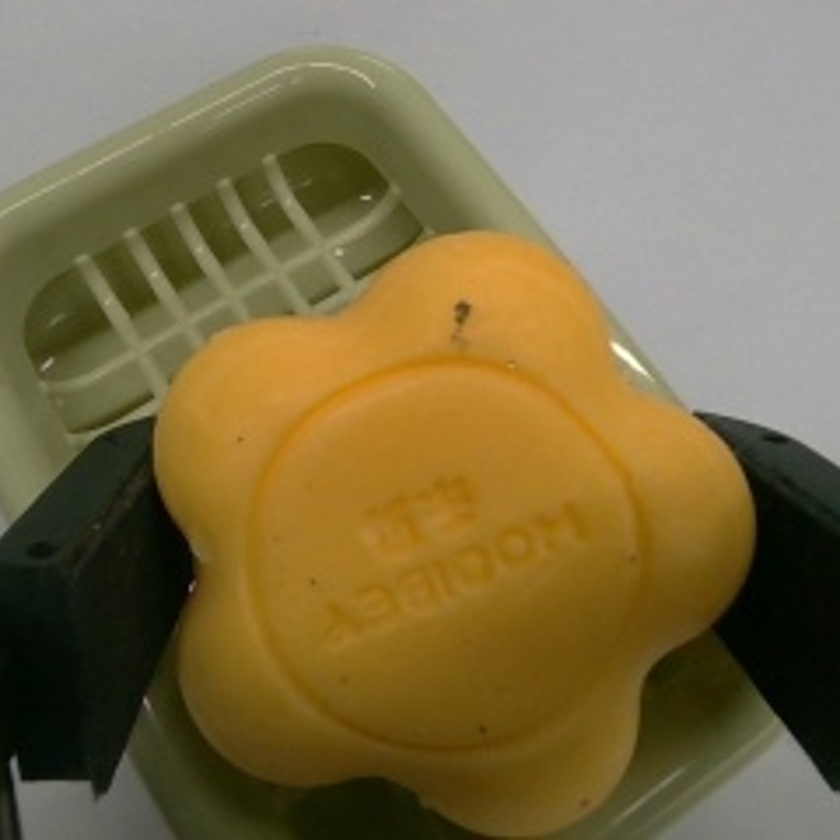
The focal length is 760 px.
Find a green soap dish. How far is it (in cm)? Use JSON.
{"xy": [222, 218], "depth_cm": 12.9}
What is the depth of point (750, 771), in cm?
12.0
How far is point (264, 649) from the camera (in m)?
0.065
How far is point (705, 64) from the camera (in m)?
0.162
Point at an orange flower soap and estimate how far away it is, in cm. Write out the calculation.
Position in the image: (463, 516)
Endpoints: (239, 326), (621, 774)
Span in the image = √((621 − 239)² + (774 − 326)²) = 589 px
Real span ≈ 5.5 cm
Distance from the camera = focal length × real span ÷ span in the image = 760 × 5.5 ÷ 589 = 7.1 cm
